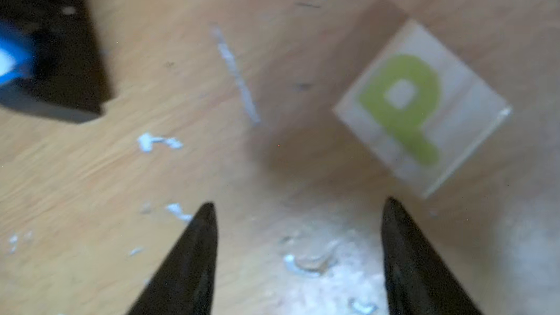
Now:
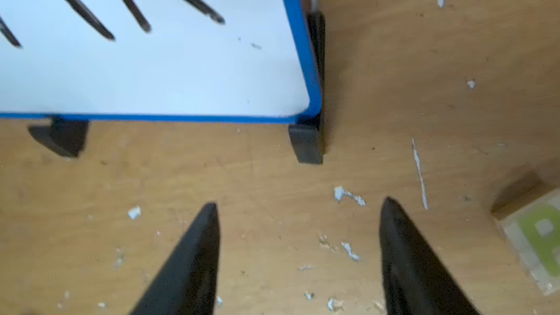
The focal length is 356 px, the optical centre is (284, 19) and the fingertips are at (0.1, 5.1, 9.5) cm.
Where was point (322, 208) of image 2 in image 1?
[133, 169]
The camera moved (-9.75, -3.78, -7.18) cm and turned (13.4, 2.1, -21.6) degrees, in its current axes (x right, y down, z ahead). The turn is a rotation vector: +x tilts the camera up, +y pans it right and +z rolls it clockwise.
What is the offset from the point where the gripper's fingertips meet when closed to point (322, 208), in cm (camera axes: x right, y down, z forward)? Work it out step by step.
Match in image 1: (133, 169)
Lens distortion: small
Corrected for the turn = (133, 169) rotated by (-13.4, -2.1, 21.6) degrees = (31, 199)
Disparity in x = 31 - 322 = -291 px
Pixels from centre = 31 - 284 = -253 px
Depth = (focal length * move right - pixels from centre * move ahead) / disparity = (356 * (-9.75) - (-253) * (-7.18)) / (-291) = (-3471 - 1816.54) / (-291) = -5287.54 / (-291) = 18.2 cm
Right of the camera ~ 1.9 cm
Down from the camera ~ 9.0 cm
From the fingertips = (right, down, depth) - fingertips = (1.9, 9.0, 18.2) - (0.1, 5.1, 9.5) = (1.8, 3.9, 8.7) cm
Between the fingers? no
